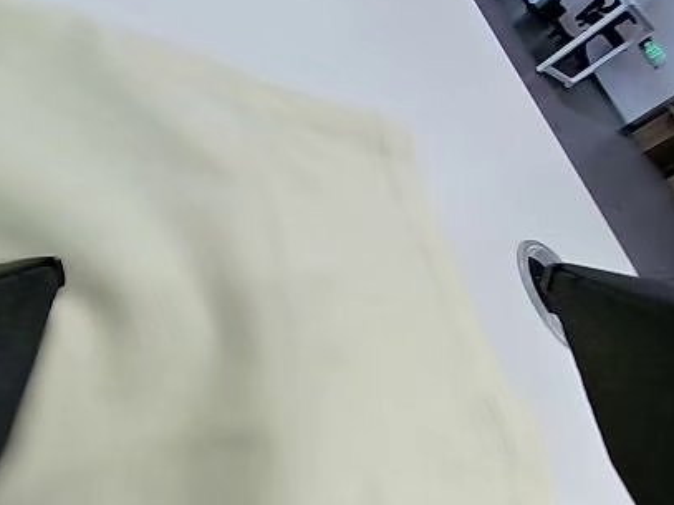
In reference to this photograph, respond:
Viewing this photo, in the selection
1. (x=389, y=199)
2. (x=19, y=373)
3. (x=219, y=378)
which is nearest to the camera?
(x=19, y=373)

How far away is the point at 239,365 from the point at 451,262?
117 mm

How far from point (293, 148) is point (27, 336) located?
10.8cm

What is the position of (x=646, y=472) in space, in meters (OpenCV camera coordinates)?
(0.043, 0.030, 0.073)

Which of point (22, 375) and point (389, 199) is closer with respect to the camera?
point (22, 375)

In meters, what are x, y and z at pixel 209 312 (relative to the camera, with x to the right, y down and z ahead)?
(-0.029, 0.013, 0.112)

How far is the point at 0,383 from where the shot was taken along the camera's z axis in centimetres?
7.3

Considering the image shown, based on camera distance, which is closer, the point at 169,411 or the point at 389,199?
the point at 169,411

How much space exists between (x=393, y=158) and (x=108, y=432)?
157 millimetres

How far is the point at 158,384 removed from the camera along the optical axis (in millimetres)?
98

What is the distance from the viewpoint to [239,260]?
125mm

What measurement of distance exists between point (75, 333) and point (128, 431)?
2.1 cm

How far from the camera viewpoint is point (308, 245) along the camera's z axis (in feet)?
0.485

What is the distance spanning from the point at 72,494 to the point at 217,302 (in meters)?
0.046

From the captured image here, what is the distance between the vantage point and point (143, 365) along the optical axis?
0.098m

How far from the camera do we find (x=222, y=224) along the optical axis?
128 millimetres

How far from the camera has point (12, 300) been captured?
0.075 meters

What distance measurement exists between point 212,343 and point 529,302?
17.1cm

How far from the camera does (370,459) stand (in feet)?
0.414

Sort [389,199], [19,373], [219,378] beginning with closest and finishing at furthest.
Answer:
[19,373]
[219,378]
[389,199]

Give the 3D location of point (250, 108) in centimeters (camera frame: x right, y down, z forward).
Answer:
(-2.8, -4.7, 16.1)

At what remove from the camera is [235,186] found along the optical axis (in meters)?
0.139
